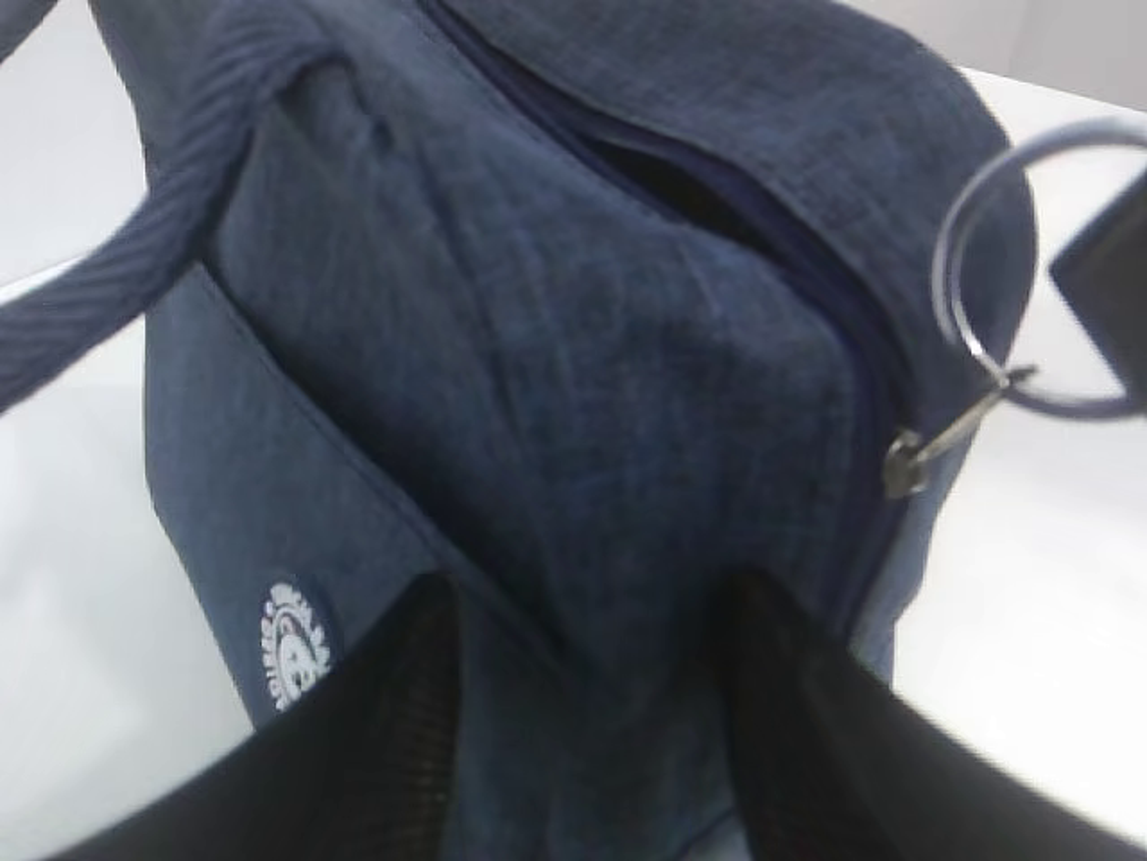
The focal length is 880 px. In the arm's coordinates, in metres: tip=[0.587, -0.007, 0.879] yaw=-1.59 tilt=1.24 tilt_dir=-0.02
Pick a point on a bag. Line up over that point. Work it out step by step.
Bag: at (531, 296)
Going straight down, the gripper lands at: (594, 662)
Offset right in the picture ≈ -0.008 m
Offset up in the picture ≈ 0.022 m
Picture right, in the arm's axes = (cos(yaw), sin(yaw)) = (cos(-1.59), sin(-1.59)) = (-0.019, -1.000)
Picture up, in the arm's axes = (-sin(yaw), cos(yaw)) = (1.000, -0.019)
Move = offset right × picture right + offset up × picture up = -0.008 × (-0.019, -1.000) + 0.022 × (1.000, -0.019) = (0.022, 0.008) m
Goal = tip + move = (0.587, -0.007) + (0.022, 0.008) = (0.609, 0.001) m
Length of the move = √(0.022² + 0.008²) = 0.023 m
Already lined up (within 0.02 m)? 0.023 ≥ 0.02, so no
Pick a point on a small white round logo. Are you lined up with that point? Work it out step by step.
Small white round logo: at (296, 653)
Going straight down, the gripper lands at: (594, 662)
Offset right in the picture ≈ -0.058 m
Offset up in the picture ≈ 0.035 m
Picture right, in the arm's axes = (cos(yaw), sin(yaw)) = (cos(-1.59), sin(-1.59)) = (-0.019, -1.000)
Picture up, in the arm's axes = (-sin(yaw), cos(yaw)) = (1.000, -0.019)
Move = offset right × picture right + offset up × picture up = -0.058 × (-0.019, -1.000) + 0.035 × (1.000, -0.019) = (0.036, 0.057) m
Goal = tip + move = (0.587, -0.007) + (0.036, 0.057) = (0.623, 0.050) m
Length of the move = √(0.036² + 0.057²) = 0.067 m
Lined up (within 0.02 m)? 0.067 ≥ 0.02, so no
